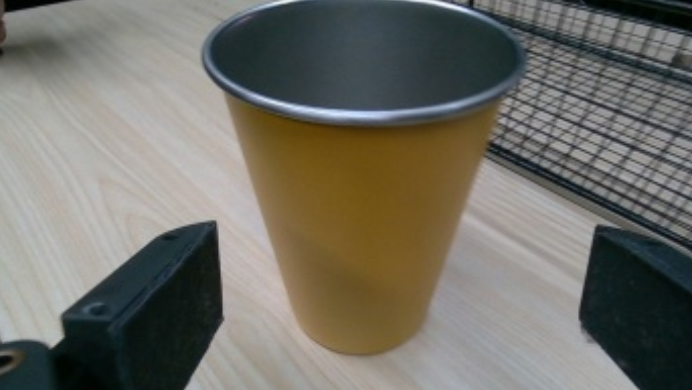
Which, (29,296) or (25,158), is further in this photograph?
(25,158)

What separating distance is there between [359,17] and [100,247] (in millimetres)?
164

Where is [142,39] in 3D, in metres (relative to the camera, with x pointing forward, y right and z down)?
(0.423, -0.192, -0.147)

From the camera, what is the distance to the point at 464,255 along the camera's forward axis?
211mm

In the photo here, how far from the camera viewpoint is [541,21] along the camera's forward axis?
0.458 meters

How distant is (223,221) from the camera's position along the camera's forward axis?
0.230m

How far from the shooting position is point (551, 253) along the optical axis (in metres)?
0.212

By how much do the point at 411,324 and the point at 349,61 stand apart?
10.1 cm

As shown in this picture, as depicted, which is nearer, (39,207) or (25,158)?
(39,207)

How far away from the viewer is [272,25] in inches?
5.72

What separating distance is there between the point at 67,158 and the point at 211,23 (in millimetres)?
240

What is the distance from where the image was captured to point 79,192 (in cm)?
24.9

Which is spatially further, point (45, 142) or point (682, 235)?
point (45, 142)

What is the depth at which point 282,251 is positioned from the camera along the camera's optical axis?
141 millimetres

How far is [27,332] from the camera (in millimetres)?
179

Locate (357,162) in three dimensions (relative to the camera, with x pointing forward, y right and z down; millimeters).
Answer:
(99, 3, -7)

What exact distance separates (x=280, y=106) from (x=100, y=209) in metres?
0.189

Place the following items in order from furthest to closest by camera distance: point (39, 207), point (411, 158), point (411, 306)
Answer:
point (39, 207), point (411, 306), point (411, 158)

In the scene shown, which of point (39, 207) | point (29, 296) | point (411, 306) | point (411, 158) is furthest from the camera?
point (39, 207)

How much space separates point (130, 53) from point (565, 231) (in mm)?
380

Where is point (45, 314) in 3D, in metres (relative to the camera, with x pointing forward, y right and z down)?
(0.186, -0.127, 0.051)

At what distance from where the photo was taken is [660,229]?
215 millimetres

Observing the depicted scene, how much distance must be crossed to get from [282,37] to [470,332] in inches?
5.30
